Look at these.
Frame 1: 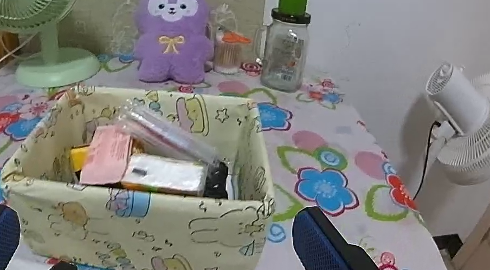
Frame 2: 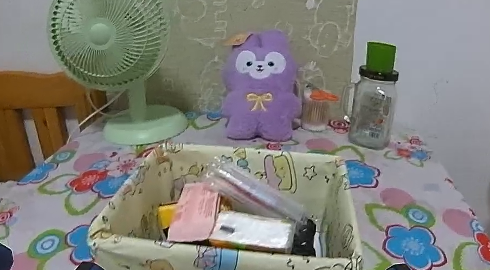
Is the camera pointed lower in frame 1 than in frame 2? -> yes
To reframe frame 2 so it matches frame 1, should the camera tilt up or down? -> down
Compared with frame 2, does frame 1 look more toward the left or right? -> right
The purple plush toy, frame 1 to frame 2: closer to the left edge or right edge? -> right edge
